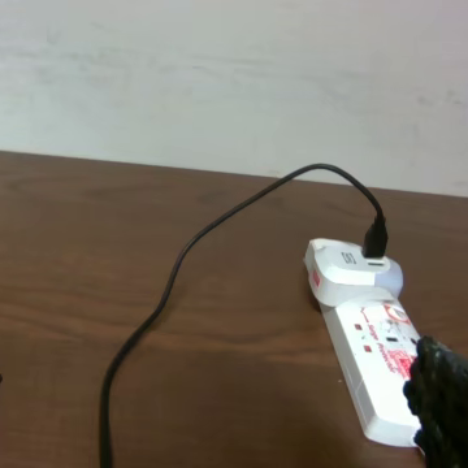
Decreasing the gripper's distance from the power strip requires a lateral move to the right.
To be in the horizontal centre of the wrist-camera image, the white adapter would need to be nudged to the left.
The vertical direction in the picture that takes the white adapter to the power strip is down.
